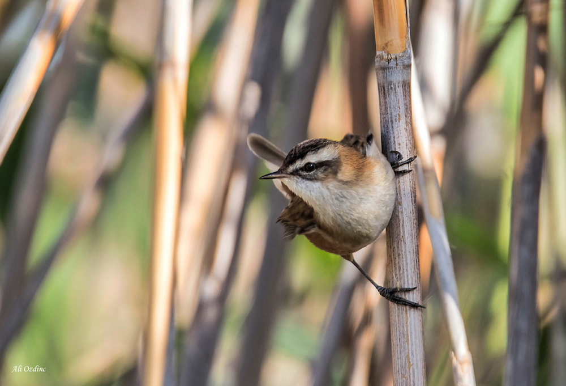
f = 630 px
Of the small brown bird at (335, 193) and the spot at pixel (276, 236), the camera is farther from the spot at pixel (276, 236).
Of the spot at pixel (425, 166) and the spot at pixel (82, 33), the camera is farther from the spot at pixel (82, 33).
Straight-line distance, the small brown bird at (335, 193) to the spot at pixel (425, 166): 3.0 centimeters.
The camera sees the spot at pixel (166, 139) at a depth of 18.8 centimeters.
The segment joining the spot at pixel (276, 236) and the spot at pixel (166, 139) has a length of 9.2 centimeters.
